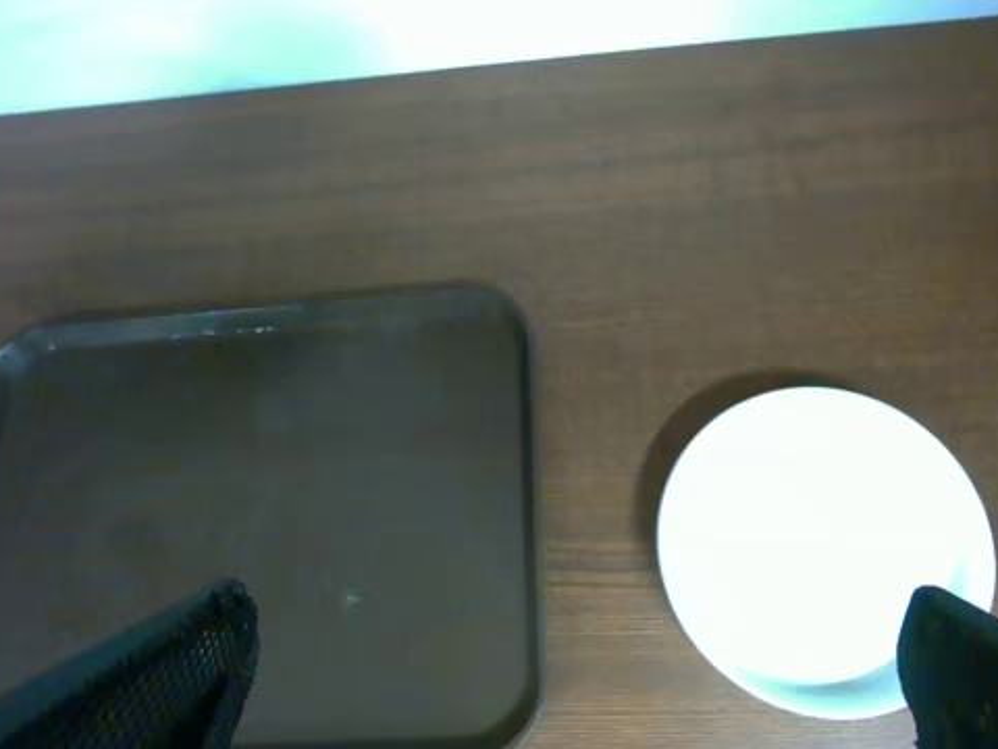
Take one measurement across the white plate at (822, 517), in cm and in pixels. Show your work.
True span ≈ 18.8 cm
Edges: (716, 667), (923, 428)
Apparent span = √((923 − 716)² + (667 − 428)²) = 316 px
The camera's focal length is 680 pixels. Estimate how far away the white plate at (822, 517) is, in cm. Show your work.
Depth = focal length × true span / apparent span = 680 × 18.8 / 316 = 40.5 cm
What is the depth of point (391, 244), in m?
0.516
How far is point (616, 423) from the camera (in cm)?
45.3
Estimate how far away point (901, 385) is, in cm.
44.6
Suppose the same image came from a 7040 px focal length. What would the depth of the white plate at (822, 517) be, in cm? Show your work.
Depth = focal length × true span / apparent span = 7040 × 18.8 / 316 = 418.8 cm
